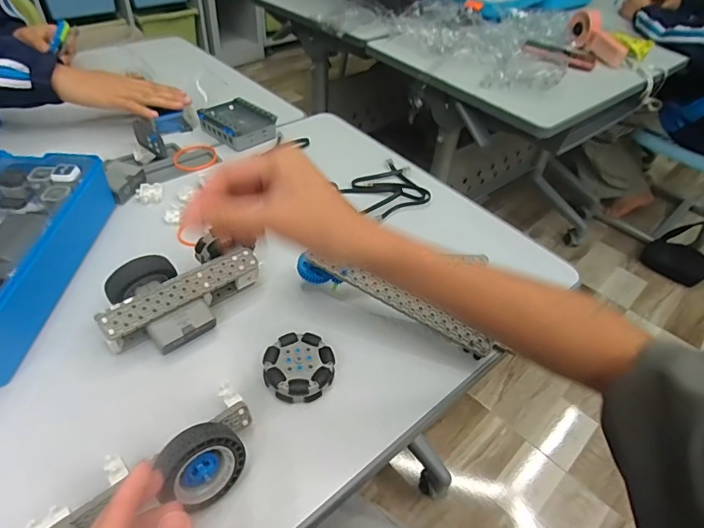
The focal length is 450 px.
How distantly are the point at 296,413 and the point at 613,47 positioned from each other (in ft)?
3.555

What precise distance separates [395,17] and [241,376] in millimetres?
966

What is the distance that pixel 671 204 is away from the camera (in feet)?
5.697

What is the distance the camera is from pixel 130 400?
390mm

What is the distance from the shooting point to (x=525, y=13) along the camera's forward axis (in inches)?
43.72

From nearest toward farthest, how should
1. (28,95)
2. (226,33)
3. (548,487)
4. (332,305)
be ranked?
(332,305)
(28,95)
(548,487)
(226,33)

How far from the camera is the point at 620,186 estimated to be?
65.00 inches

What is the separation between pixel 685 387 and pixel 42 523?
409 mm

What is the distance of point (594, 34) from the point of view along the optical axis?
3.443 feet

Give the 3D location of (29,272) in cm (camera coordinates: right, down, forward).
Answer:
(-28.9, 0.8, 40.8)

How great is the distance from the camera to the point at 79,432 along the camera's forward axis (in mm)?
363

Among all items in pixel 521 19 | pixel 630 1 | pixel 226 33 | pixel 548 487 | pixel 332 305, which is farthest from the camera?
pixel 226 33

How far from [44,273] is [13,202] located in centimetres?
11.2

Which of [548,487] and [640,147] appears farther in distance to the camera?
[640,147]

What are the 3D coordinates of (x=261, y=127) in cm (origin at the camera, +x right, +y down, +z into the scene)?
(-13.6, -20.5, 68.5)

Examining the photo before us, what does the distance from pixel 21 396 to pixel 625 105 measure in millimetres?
1254

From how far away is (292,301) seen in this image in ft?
1.558

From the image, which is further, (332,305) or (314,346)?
(332,305)

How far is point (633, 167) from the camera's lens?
5.137ft

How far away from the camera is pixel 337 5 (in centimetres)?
111.9

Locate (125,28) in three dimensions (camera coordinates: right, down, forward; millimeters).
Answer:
(-574, -594, 1150)

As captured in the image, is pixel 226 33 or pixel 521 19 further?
pixel 226 33

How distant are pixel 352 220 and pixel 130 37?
112.0cm
